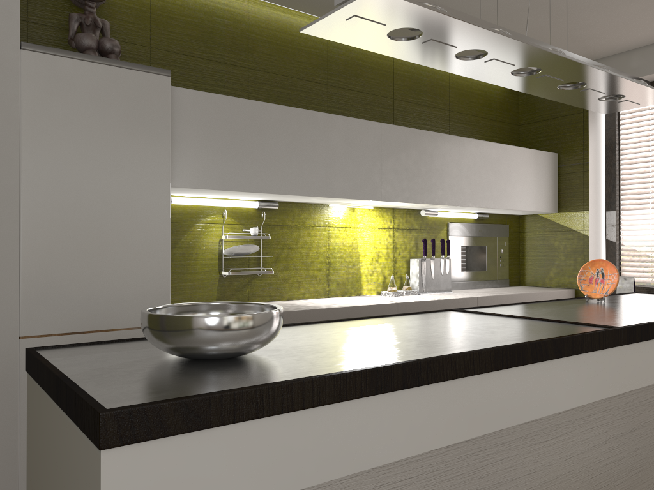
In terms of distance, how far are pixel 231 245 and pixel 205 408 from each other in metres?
2.07

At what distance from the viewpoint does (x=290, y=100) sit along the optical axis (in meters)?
3.15

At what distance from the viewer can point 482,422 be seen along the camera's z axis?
130cm

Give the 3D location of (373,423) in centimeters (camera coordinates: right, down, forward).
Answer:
(9, 35, 111)

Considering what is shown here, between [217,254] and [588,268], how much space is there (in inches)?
70.0

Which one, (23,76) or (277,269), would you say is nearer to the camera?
(23,76)

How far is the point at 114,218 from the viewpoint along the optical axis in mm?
2129

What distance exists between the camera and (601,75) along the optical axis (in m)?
2.02

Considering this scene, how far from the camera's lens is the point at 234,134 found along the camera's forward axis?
2573 mm

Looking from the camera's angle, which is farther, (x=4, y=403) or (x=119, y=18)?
(x=119, y=18)

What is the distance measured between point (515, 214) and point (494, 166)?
690 mm

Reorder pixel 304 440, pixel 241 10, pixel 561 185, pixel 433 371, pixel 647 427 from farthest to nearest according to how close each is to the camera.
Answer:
pixel 561 185, pixel 241 10, pixel 647 427, pixel 433 371, pixel 304 440

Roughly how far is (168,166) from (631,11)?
2629 millimetres

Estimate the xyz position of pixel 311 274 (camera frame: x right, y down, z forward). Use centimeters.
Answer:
(-9, 17, 322)

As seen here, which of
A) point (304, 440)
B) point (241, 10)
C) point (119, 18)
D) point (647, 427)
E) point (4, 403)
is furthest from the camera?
point (241, 10)

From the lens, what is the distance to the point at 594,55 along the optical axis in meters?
3.79

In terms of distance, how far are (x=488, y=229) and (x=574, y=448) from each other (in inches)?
94.6

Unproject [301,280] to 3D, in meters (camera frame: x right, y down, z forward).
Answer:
(-0.14, 0.20, 3.19)

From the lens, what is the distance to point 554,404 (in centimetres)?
147

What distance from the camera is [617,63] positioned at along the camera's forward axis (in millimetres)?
3772

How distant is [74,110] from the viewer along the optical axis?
205 centimetres

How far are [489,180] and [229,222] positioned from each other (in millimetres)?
1734

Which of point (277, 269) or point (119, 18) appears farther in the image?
point (277, 269)
